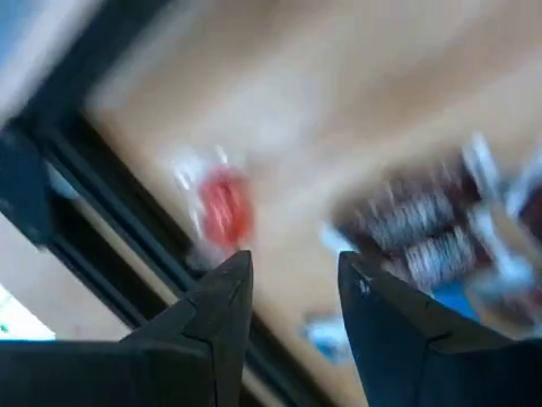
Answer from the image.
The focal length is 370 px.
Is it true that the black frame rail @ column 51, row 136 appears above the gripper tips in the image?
yep

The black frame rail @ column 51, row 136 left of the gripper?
yep

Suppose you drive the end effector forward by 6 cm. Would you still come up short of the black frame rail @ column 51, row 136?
yep

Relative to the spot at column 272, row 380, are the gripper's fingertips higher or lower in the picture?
higher

